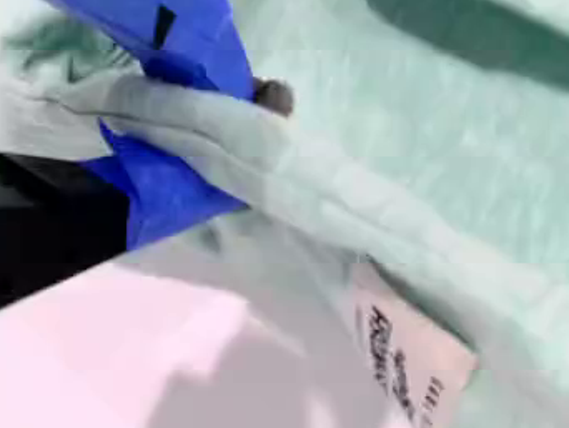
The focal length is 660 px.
[INFO] depth to the spot at (x=55, y=400): 17.5cm
[INFO] depth to the spot at (x=168, y=343): 16.6cm
[INFO] depth to the spot at (x=336, y=397): 14.7cm
